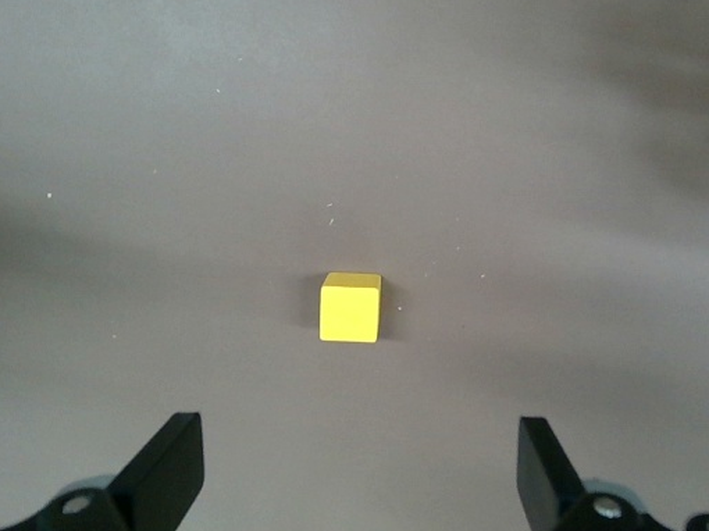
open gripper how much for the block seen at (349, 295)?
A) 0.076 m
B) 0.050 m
B
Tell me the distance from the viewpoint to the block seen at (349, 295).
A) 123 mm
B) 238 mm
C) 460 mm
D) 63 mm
C
